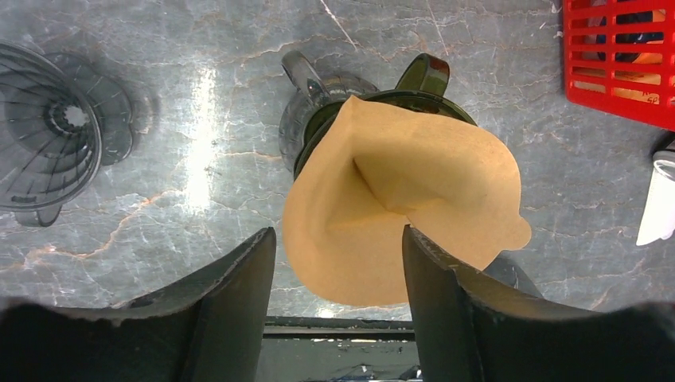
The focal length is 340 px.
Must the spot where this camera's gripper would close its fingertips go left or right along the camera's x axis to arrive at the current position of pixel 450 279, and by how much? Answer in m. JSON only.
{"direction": "right", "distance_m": 0.029}

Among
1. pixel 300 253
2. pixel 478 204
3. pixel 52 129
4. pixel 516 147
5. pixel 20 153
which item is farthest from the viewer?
pixel 516 147

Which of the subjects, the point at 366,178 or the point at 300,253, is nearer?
the point at 300,253

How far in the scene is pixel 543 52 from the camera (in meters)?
0.346

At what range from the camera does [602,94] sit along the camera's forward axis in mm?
309

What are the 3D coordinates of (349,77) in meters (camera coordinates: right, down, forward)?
(0.005, -0.103, 0.310)

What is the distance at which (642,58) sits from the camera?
28.2 cm

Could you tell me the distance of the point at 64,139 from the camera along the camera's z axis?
0.272m

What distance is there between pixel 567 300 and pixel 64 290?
1.971ft

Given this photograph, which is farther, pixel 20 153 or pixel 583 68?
pixel 583 68

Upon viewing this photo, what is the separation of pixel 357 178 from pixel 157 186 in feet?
0.710

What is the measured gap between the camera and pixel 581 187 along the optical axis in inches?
16.23

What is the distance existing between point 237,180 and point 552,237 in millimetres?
383

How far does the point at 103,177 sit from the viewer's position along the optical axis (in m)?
0.303

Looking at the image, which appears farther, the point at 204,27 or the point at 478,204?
the point at 204,27

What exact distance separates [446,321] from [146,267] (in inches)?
13.28

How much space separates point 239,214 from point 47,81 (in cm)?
17.6

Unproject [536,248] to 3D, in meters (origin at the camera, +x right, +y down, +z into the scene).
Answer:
(0.243, 0.072, 0.430)

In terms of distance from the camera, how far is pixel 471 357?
0.070 m

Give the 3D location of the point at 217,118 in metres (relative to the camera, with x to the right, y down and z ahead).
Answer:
(-0.112, -0.066, 0.306)

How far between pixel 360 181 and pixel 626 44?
10.01 inches

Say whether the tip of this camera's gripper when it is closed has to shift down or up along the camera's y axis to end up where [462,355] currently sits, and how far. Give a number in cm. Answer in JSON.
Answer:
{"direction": "down", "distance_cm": 1.7}

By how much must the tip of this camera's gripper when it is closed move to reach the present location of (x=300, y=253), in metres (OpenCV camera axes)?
(-0.017, 0.009, 0.005)

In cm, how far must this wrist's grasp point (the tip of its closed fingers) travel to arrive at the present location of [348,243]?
2.6

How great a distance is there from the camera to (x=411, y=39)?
317 millimetres

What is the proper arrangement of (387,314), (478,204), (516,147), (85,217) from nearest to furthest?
1. (478,204)
2. (85,217)
3. (516,147)
4. (387,314)

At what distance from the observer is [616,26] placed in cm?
27.5
